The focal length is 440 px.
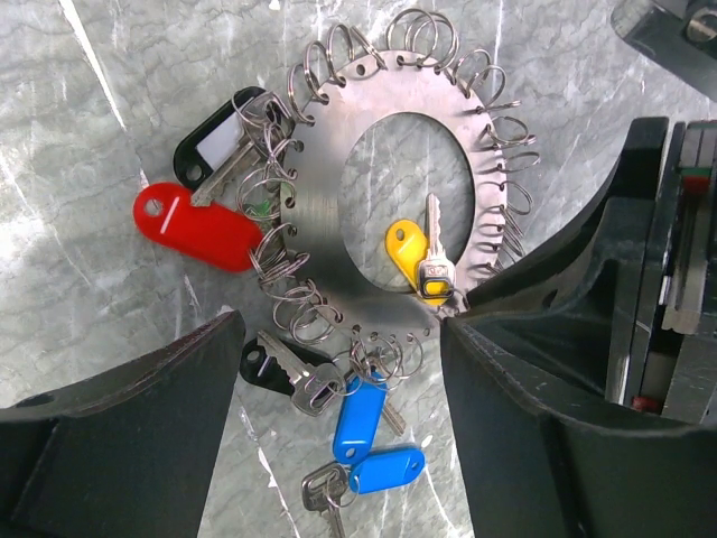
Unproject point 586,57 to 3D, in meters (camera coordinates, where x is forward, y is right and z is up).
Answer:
(0.274, 0.145, 0.135)

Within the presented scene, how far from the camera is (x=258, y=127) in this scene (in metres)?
0.169

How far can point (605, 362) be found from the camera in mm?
145

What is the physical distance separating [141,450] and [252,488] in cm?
12.9

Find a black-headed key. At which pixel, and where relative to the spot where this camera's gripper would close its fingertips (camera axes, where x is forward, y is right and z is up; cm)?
(269, 361), offset (3.7, -3.1, -2.0)

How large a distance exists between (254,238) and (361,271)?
0.057 meters

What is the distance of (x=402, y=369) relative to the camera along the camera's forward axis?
231mm

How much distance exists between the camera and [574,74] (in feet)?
0.883

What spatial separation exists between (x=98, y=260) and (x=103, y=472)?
0.100 m

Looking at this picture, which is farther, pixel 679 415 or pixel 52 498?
pixel 679 415

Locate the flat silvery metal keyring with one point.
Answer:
(319,213)

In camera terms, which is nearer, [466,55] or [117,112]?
[117,112]

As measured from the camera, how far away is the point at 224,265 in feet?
0.547

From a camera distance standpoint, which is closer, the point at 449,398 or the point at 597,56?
the point at 449,398

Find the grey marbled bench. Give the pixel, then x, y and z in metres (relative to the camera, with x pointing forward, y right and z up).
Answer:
(90,135), at (0.143, -0.088, 0.045)

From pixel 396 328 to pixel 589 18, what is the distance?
0.752 feet

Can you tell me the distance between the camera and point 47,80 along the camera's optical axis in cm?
13.5

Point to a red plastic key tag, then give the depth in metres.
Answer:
(196, 230), 0.159 metres

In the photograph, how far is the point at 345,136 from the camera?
7.52 inches

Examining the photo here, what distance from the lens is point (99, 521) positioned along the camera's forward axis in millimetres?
72

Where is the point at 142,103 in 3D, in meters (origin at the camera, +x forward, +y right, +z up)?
(0.149, -0.074, 0.058)

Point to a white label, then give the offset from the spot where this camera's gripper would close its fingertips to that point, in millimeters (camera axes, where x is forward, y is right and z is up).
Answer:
[213,146], offset (13, -47, 64)
